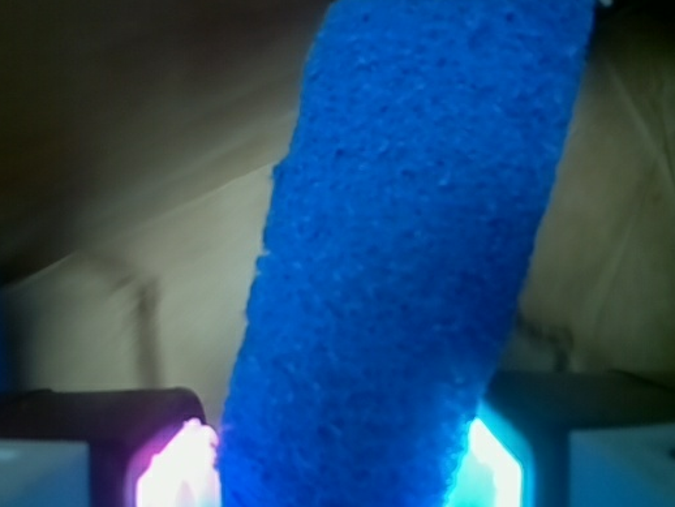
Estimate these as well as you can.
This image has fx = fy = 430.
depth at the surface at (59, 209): 124 mm
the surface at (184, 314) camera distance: 121 mm
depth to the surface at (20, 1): 84 mm
